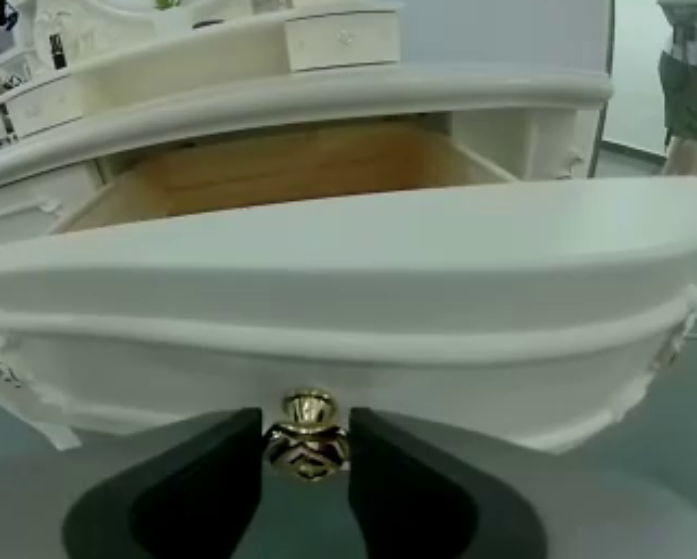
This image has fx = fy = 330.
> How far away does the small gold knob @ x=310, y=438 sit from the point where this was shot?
around 104 mm
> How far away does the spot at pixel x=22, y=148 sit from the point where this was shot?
around 201 mm
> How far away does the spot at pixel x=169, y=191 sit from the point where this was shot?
around 267 mm
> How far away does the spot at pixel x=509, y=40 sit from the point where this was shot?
around 519 mm
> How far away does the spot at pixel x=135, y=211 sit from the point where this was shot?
around 251 mm
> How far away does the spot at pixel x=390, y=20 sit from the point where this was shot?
around 405 mm
